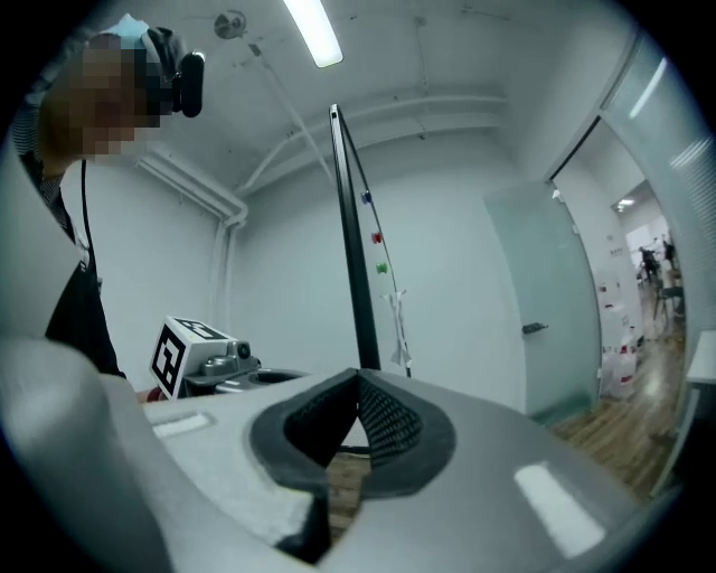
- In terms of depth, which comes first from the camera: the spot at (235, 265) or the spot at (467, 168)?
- the spot at (467, 168)
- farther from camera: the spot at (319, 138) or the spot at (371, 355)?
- the spot at (319, 138)
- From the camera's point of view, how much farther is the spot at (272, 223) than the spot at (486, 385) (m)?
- approx. 0.91 meters
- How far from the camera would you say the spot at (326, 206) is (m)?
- approx. 1.86 meters
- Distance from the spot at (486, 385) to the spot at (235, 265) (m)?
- approx. 3.20 meters
